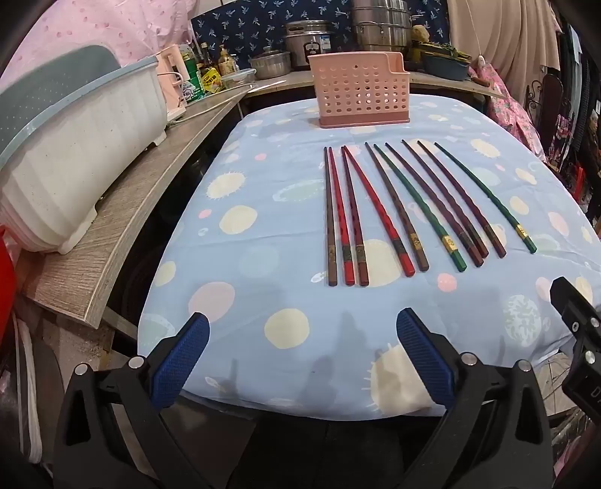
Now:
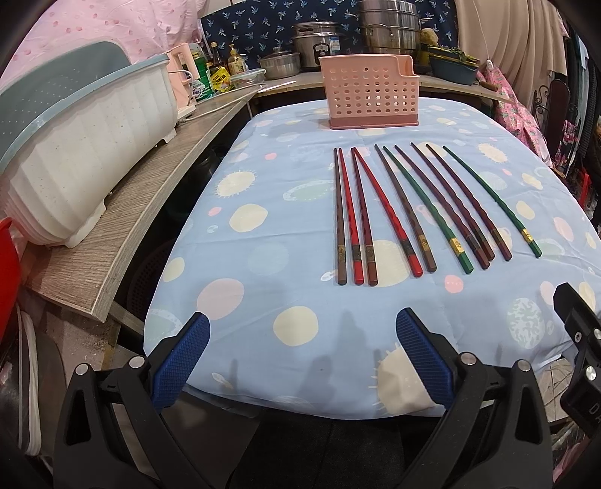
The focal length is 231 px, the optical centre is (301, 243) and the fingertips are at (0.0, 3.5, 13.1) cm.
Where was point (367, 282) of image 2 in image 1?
[358, 283]
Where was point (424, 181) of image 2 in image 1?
[415, 179]
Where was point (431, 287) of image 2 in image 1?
[424, 286]
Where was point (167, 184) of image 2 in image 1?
[157, 187]
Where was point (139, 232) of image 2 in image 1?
[129, 237]
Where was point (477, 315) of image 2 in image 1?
[472, 314]
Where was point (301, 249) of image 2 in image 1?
[291, 250]
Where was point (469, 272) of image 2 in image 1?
[462, 270]
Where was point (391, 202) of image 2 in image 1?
[382, 200]
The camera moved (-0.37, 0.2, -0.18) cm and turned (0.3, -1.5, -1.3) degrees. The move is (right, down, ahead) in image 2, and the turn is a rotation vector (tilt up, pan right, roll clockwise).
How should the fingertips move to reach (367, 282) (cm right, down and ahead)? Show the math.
Same point in image 1: (358, 283)
Lens distortion: small
Corrected for the turn = (358, 283) rotated by (-0.3, 1.5, 1.3) degrees = (364, 286)
Disparity in y = 286 - 282 = 4 px, too small to triangulate
Depth ≈ 19.1 cm
Right of the camera ≈ 5.7 cm
Down from the camera ≈ 3.3 cm
From the fingertips = (right, down, depth) - fingertips = (5.7, 3.3, 19.1) - (0.0, 3.5, 13.1) = (5.7, -0.2, 6.0) cm
If I closed now, would that point be between the fingertips? no
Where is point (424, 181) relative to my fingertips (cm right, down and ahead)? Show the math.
Same point in image 1: (415, 179)
Lens distortion: too large to triangulate
Depth ≈ 26.2 cm
Right of the camera ≈ 16.0 cm
Down from the camera ≈ -8.1 cm
From the fingertips = (right, down, depth) - fingertips = (16.0, -8.1, 26.2) - (0.0, 3.5, 13.1) = (16.0, -11.6, 13.1) cm
If I closed now, would that point be between the fingertips? no
